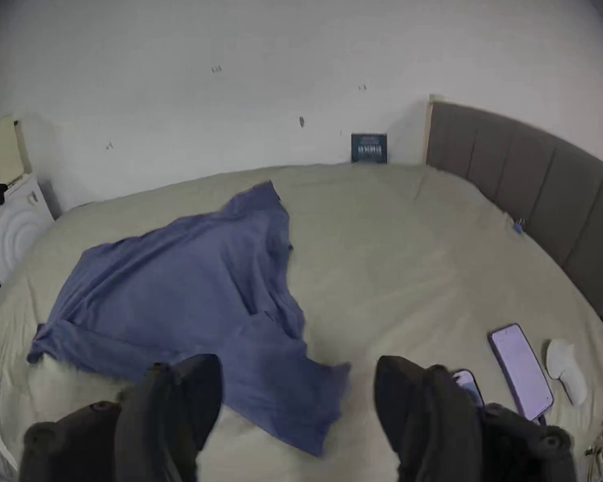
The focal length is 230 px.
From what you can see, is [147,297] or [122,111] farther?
[122,111]

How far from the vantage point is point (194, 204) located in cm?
68.8

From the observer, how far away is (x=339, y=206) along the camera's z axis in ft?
1.96

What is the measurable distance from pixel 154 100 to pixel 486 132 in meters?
1.29

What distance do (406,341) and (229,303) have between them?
27.3cm

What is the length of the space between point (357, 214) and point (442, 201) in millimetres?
277

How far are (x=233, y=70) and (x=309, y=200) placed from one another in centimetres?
67.4

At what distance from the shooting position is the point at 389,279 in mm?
375

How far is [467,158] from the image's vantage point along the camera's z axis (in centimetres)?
64.7

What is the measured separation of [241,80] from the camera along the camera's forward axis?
2.572 feet

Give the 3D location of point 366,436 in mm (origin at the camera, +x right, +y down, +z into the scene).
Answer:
(75, 219, 189)

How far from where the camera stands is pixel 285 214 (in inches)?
21.99

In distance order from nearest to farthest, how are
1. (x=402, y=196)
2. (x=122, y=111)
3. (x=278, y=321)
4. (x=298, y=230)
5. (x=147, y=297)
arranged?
(x=278, y=321) < (x=147, y=297) < (x=298, y=230) < (x=402, y=196) < (x=122, y=111)

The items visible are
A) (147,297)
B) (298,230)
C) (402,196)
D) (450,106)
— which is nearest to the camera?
(147,297)

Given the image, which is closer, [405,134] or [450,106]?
[450,106]

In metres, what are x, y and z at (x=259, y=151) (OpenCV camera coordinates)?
(-0.187, -0.399, 0.966)

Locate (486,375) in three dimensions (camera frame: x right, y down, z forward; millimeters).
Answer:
(267, 186, 217)

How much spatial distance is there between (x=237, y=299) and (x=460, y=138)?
0.90 meters

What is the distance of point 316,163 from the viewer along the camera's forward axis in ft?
3.36

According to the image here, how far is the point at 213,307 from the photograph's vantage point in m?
0.34

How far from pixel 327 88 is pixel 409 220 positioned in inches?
27.21

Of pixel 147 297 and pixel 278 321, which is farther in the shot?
pixel 147 297

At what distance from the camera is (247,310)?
33.0 centimetres
